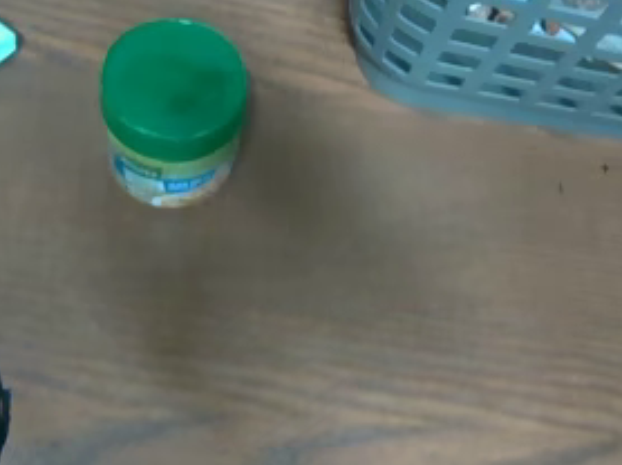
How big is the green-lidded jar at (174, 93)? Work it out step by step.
Actual span: about 9.4 cm
Edges: (174, 19), (174, 204)
Span in the image = 204 - 19 = 185 px
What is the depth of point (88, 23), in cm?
42.8
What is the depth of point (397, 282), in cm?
39.8
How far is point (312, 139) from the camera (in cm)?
42.7
